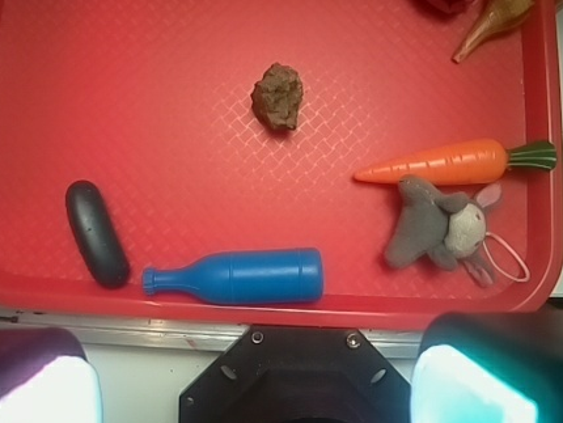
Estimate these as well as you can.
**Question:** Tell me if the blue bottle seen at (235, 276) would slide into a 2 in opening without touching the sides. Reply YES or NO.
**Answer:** YES

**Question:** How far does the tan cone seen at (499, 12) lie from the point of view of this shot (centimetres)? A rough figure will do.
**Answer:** 30 cm

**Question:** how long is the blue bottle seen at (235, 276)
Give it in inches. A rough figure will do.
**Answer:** 5 in

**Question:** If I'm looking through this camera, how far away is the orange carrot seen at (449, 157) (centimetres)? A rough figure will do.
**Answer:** 30 cm

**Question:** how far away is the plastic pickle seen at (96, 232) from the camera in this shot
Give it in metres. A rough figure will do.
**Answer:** 0.29 m

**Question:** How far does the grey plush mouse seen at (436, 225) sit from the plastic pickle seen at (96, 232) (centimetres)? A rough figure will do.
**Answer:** 23 cm

